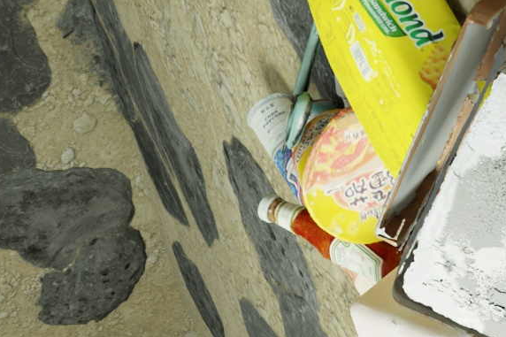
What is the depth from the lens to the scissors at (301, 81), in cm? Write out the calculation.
Opposite edges: (316, 26), (293, 148)
Real size across the line of sight ≈ 13.5 cm
Size in the image = √((316 - 293)² + (148 - 26)²) = 124 px
Focal length ≈ 810 px
Depth = focal length × real size / size in the image = 810 × 13.5 / 124 = 88.2 cm
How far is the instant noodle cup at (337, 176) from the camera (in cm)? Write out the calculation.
Opposite edges: (309, 121), (379, 240)
Real size across the line of sight ≈ 14.6 cm
Size in the image = √((379 - 309)² + (240 - 121)²) = 138 px
Depth = focal length × real size / size in the image = 810 × 14.6 / 138 = 85.7 cm
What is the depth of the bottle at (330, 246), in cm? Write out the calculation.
Opposite edges: (257, 209), (394, 269)
Real size across the line of sight ≈ 16.9 cm
Size in the image = √((394 - 257)² + (269 - 209)²) = 150 px
Depth = focal length × real size / size in the image = 810 × 16.9 / 150 = 91.3 cm
